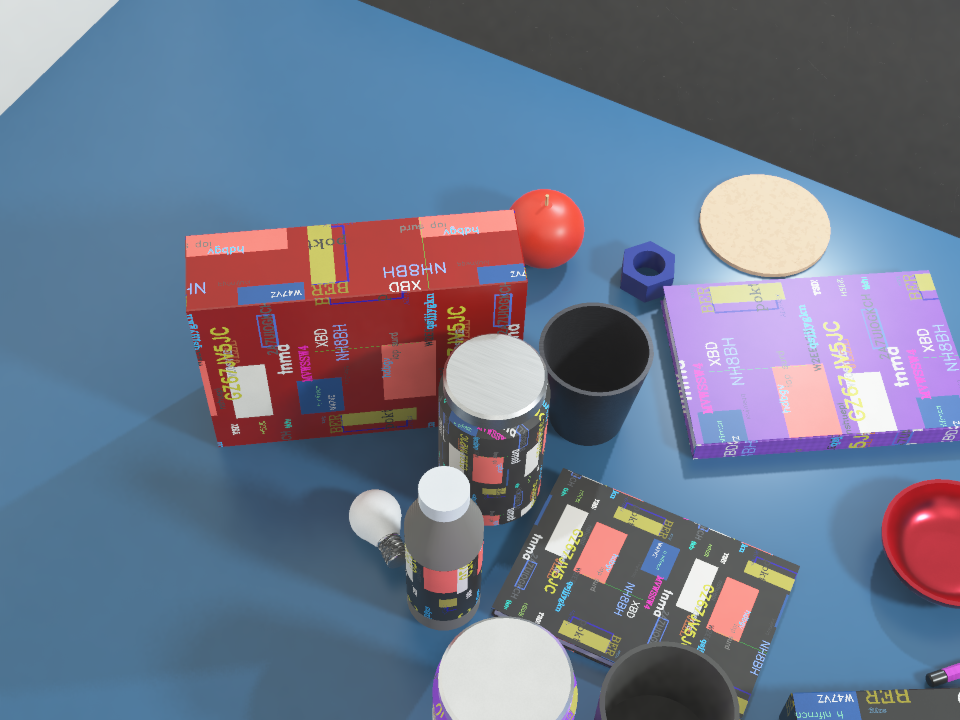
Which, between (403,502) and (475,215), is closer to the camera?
(475,215)

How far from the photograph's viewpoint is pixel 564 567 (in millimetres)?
951

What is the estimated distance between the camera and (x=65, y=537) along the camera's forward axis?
967 millimetres

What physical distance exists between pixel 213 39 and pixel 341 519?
1.597 feet

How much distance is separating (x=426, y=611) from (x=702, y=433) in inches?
9.25

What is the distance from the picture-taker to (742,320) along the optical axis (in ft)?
3.48

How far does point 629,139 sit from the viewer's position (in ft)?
3.90

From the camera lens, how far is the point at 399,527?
955 mm

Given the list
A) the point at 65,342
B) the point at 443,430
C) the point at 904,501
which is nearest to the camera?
the point at 443,430

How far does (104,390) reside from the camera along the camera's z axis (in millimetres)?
1035

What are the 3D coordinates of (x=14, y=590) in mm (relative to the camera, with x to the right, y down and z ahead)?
(-305, 151, 944)

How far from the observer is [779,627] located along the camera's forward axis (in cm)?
94.2

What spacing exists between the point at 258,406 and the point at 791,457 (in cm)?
37.4

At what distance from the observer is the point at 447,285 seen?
894mm

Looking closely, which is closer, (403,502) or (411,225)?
(411,225)

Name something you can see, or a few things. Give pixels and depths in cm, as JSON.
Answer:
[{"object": "box", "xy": [345, 320], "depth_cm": 90.7}, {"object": "coaster", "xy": [764, 225], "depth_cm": 113.3}]

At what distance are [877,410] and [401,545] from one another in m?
0.35

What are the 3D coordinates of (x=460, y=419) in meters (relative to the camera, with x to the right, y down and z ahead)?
(-0.012, 0.037, 0.886)
